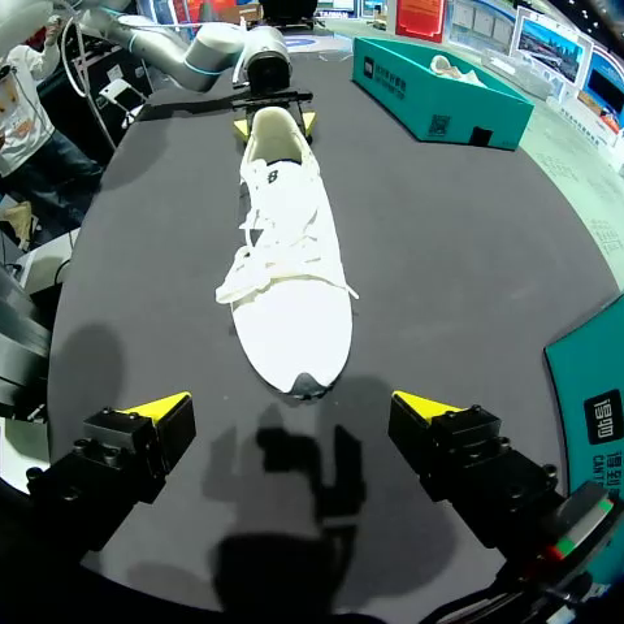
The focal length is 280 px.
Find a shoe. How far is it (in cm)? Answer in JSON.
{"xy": [284, 289], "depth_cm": 20.6}
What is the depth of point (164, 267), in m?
0.306
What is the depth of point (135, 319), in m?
0.276
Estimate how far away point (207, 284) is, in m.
0.290
